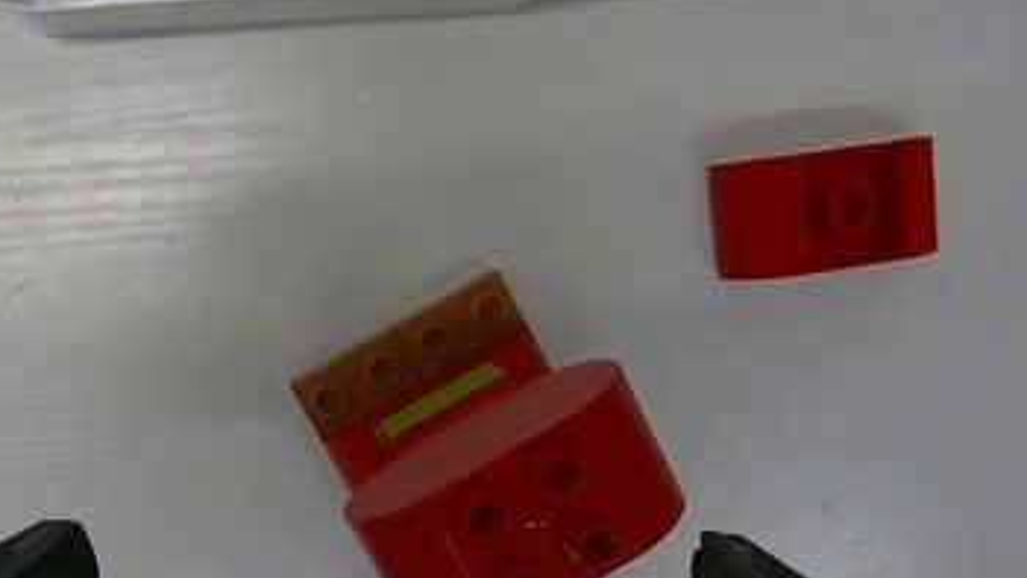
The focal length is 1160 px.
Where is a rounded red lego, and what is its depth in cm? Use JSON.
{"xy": [517, 511], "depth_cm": 21.5}
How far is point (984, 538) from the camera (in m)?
0.352
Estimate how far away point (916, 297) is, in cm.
33.3
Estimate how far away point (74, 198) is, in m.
0.294
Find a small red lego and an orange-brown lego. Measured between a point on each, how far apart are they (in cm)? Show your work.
Small red lego: pixel (826, 203), depth ≈ 30.4 cm
Orange-brown lego: pixel (426, 356), depth ≈ 30.5 cm
Offset across the image ≈ 11.3 cm
Depth offset = 30.5 - 30.4 = 0.1 cm
Straight-line distance = sqrt(offset across the image^2 + depth offset^2) = sqrt(11.3^2 + 0.1^2) = 11.3 cm
